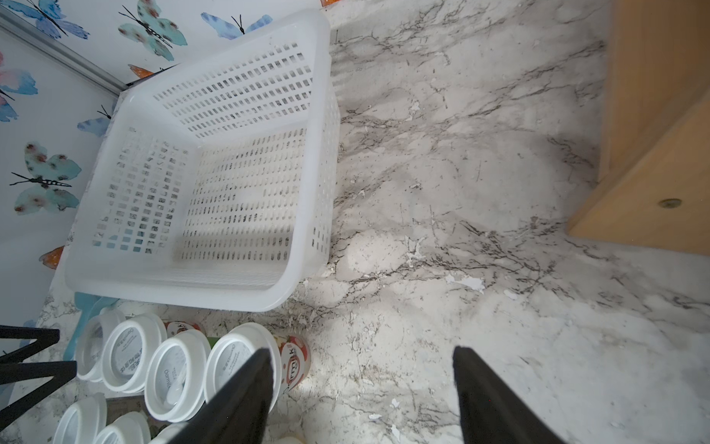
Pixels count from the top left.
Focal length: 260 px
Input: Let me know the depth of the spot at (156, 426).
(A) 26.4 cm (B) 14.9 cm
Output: A
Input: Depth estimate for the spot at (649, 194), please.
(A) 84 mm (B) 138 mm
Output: B
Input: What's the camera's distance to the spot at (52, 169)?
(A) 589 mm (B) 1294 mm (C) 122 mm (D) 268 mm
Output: A
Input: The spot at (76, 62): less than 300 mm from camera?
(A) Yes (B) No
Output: B
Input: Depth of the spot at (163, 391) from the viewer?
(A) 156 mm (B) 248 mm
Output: B
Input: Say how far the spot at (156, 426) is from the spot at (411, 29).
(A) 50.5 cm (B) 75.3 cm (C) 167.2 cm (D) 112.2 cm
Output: A
